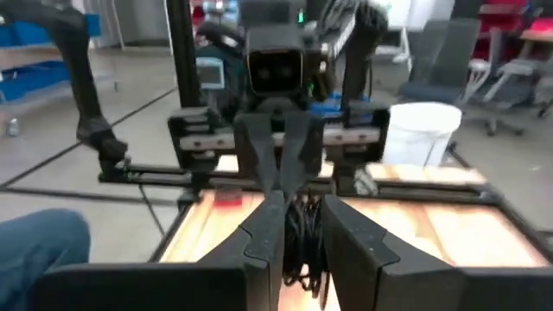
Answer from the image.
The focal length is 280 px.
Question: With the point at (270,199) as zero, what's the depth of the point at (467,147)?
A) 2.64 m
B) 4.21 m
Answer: A

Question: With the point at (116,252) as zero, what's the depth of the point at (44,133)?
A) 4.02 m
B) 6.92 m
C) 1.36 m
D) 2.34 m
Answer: C

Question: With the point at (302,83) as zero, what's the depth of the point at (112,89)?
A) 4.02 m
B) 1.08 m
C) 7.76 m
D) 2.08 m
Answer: A

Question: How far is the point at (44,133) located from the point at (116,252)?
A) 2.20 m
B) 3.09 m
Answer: A

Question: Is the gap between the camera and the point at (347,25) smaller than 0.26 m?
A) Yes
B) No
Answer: B

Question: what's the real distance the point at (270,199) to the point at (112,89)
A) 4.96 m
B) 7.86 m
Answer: A

